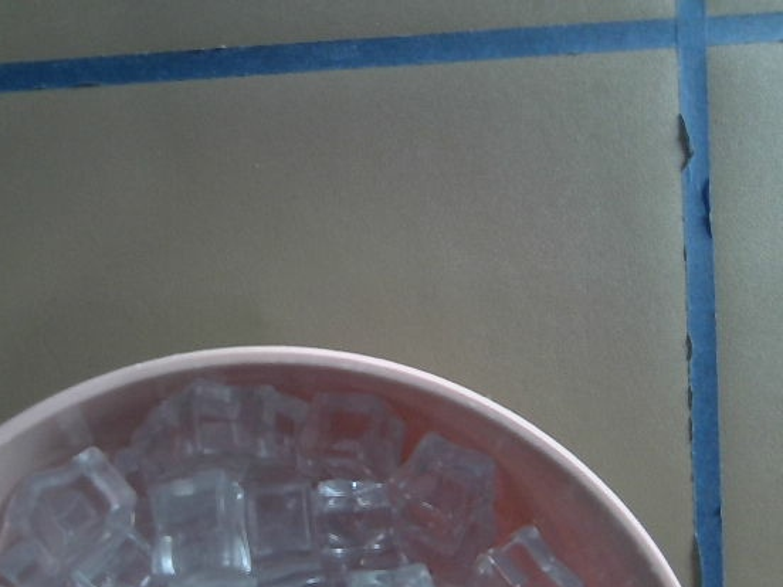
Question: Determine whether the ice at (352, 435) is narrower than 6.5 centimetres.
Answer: Yes

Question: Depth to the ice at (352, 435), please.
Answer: I'd say 18.7 centimetres.

